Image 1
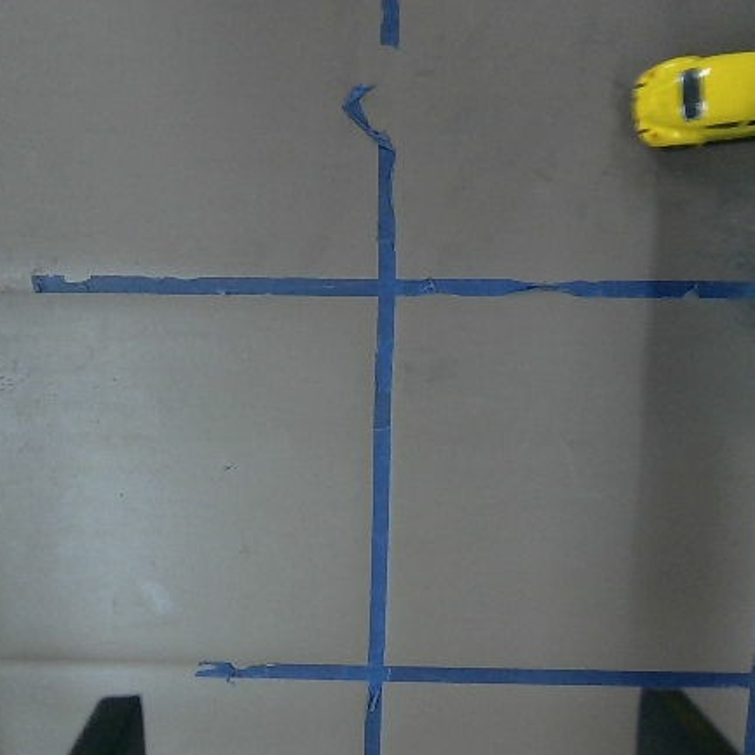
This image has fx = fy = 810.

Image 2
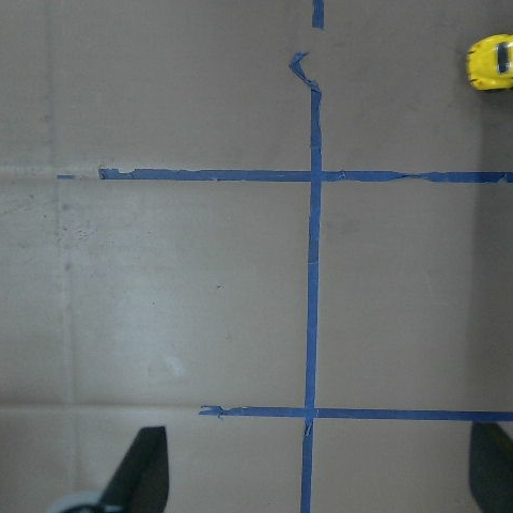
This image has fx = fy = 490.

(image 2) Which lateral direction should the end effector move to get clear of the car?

left

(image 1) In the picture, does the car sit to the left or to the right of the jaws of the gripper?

right

